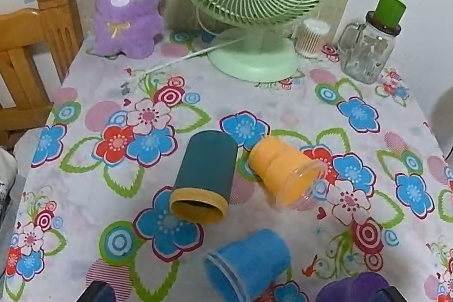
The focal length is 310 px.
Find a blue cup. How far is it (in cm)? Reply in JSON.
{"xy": [246, 275], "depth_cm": 27.9}
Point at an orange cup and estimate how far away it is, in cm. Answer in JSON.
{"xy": [281, 170], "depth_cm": 35.4}
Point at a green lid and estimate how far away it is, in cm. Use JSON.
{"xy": [389, 10], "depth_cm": 43.3}
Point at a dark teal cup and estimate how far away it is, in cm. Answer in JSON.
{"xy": [205, 172], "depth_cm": 34.3}
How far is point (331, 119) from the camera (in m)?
0.497
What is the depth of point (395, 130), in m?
0.512
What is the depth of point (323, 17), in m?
0.576
